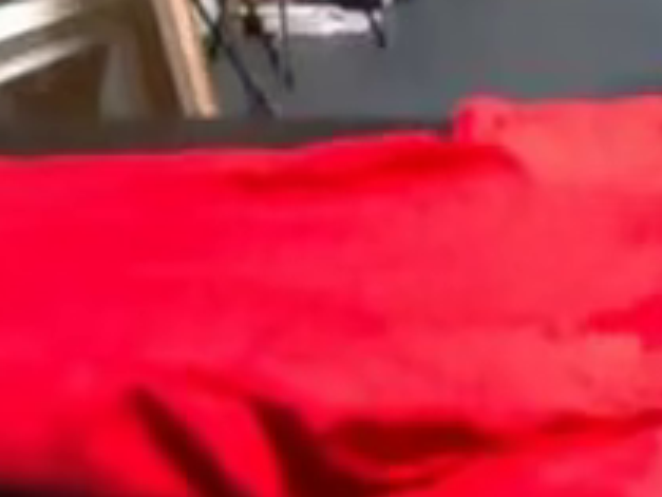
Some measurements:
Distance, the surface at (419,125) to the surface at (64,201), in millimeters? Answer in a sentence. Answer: From the surface at (419,125) to the surface at (64,201) it is 197 mm.
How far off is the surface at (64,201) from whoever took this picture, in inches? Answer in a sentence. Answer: The surface at (64,201) appears at a camera distance of 21.3 in.
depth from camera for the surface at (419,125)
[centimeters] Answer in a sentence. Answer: The distance from the camera to the surface at (419,125) is 61.9 cm.
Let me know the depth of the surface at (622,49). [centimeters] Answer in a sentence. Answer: In this image, the depth of the surface at (622,49) is roughly 392.2 cm.
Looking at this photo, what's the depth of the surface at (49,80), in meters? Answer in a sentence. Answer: The surface at (49,80) lies at roughly 1.315 m from the camera.
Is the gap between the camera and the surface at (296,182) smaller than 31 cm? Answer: Nope.
